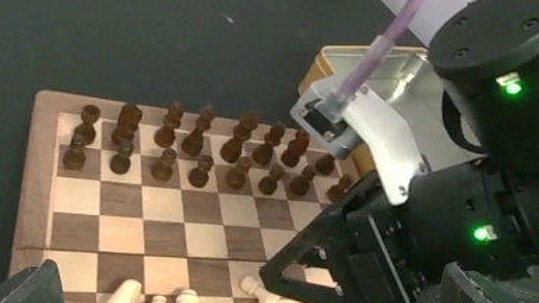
<question>How far to the left or right of where the gripper is pointing is the board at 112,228?</question>
<answer>Left 9.8 cm</answer>
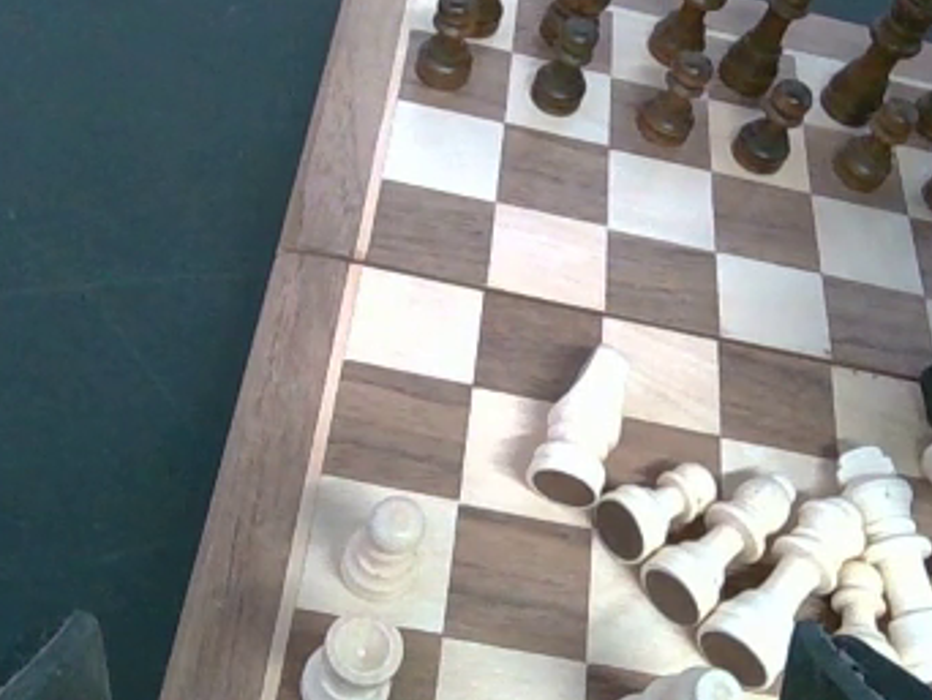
<question>How far to the left or right of where the gripper is pointing is the board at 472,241?</question>
<answer>Right 0.4 cm</answer>
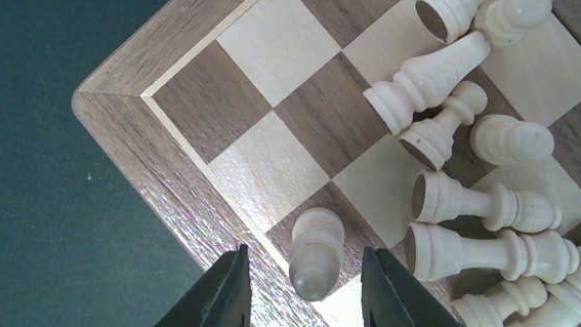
<question>How far to the left or right of where the gripper is pointing is the pale cream turned chessman at 447,7?</question>
<answer>Right 3.9 cm</answer>
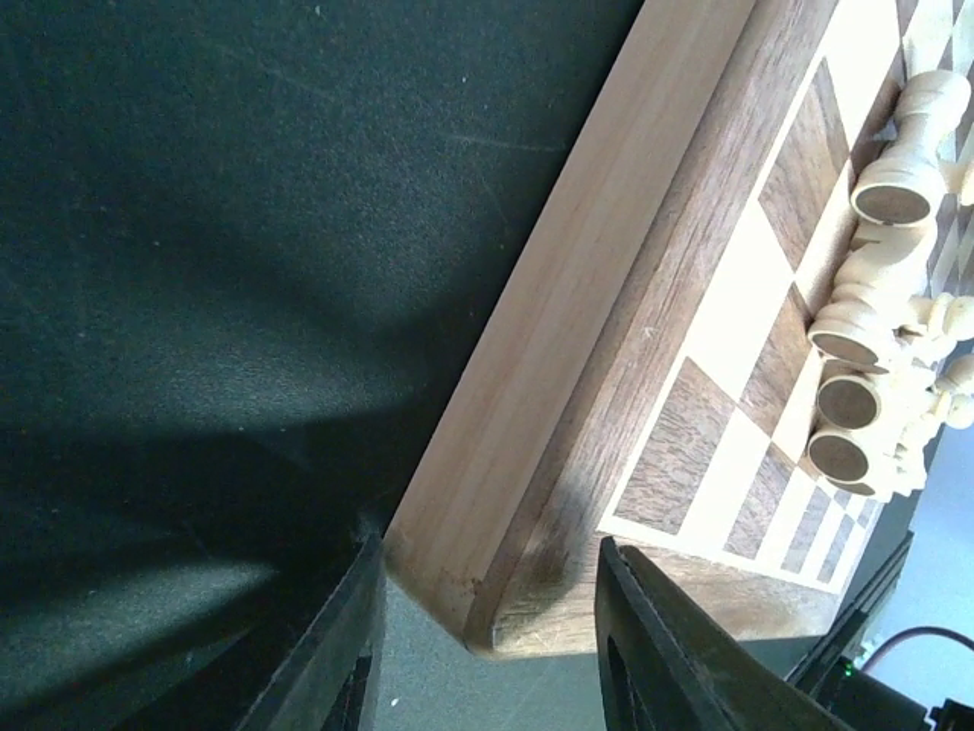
<question>How far to the left or right of where the gripper is pointing is the board at 674,453?</question>
<answer>Right 3.3 cm</answer>
